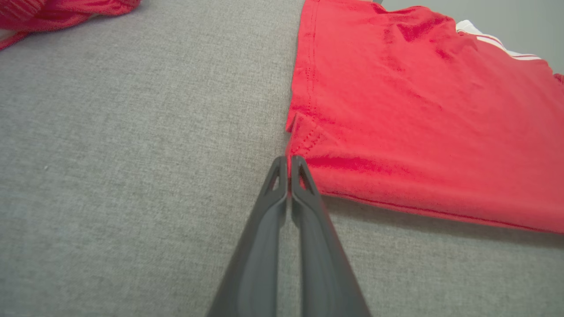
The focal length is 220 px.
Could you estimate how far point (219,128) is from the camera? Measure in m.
0.136 meters
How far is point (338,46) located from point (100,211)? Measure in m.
0.224 meters
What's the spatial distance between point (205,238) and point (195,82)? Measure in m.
0.106 meters
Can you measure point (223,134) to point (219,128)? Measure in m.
0.005 meters
